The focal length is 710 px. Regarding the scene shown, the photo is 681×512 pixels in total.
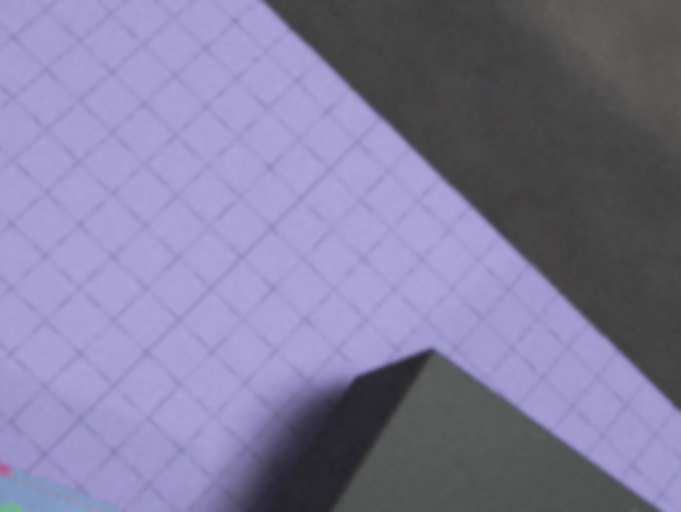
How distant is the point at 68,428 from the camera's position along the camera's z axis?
0.154 m

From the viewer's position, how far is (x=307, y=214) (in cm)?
18.2

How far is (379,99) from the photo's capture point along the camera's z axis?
0.732m

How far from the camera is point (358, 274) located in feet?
0.596

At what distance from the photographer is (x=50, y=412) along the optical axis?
154 millimetres

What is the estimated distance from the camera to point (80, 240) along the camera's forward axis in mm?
166

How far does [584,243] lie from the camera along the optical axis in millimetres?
668

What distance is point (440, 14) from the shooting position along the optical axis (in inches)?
23.48
